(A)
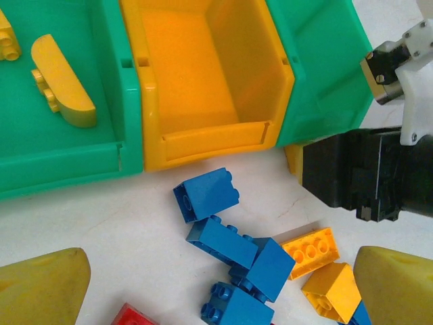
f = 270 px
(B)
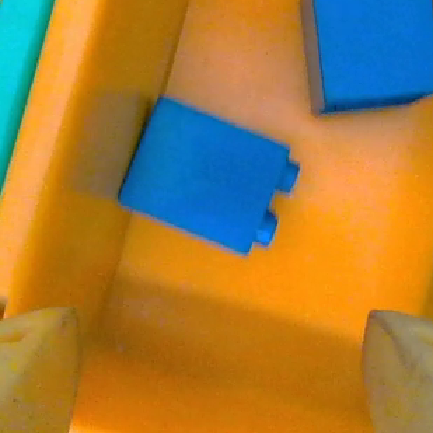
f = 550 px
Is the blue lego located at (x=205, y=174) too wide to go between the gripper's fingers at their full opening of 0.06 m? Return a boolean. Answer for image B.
False

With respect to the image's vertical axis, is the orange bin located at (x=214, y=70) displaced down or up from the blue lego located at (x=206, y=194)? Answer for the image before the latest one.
Up.

